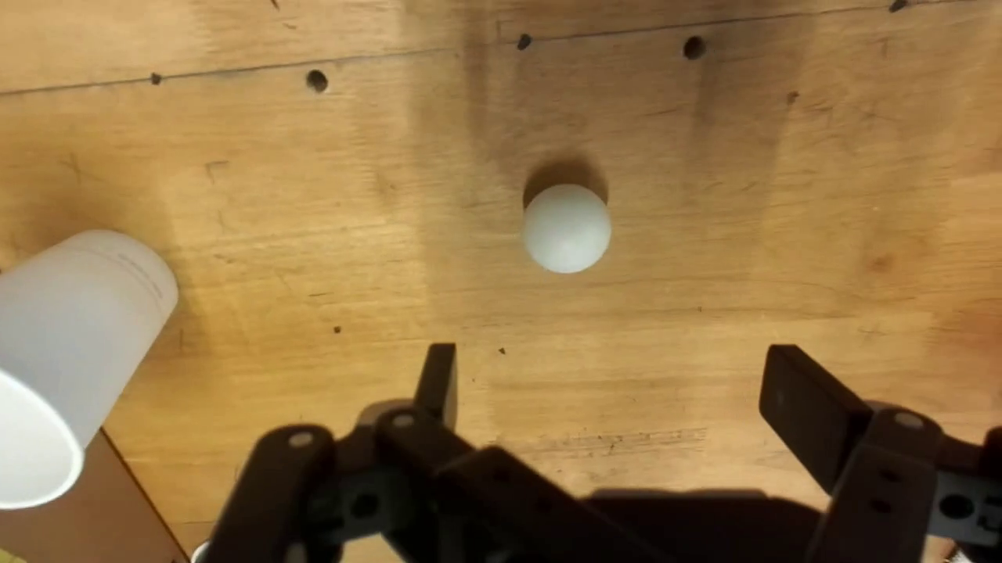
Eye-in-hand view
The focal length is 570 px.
(1) How long would a straight line from the white ball located at (568, 227) to the cup located at (88, 298) be? Roughly is fine.
Solution: 21 cm.
(2) Give your best guess for how wide the white ball is. Roughly is fine.
Solution: 4 cm.
